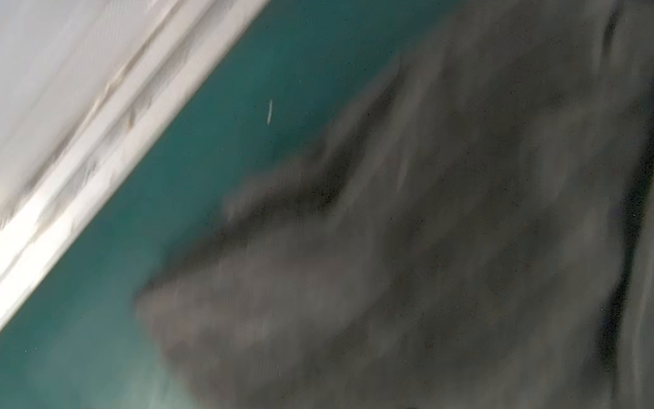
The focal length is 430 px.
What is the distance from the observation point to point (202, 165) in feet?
0.475

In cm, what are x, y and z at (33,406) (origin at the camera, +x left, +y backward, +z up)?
(11.6, -15.0, -7.5)

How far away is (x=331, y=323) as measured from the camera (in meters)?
0.148

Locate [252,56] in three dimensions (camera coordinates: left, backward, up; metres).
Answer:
(0.027, -0.143, 0.047)

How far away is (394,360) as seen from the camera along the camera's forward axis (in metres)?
0.148

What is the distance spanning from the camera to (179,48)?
0.468 feet

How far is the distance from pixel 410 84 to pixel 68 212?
0.129 meters

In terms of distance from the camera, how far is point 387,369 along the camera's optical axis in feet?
0.487

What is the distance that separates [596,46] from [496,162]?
3.9 cm

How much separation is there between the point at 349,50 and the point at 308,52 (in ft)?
0.043

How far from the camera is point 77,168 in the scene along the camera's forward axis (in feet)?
0.476

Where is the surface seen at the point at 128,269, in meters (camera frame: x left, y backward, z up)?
(0.074, -0.147, -0.023)

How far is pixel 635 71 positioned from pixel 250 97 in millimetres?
111

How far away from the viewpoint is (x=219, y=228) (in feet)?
0.478

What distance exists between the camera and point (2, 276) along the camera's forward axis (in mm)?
146

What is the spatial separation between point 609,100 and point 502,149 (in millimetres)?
29

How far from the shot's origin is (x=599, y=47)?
5.36 inches
